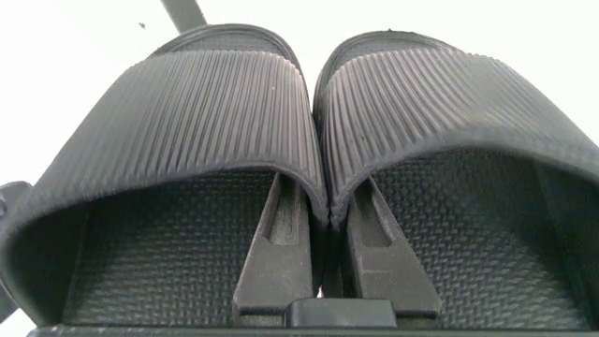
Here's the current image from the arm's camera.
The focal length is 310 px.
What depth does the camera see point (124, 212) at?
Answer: 10.9 centimetres
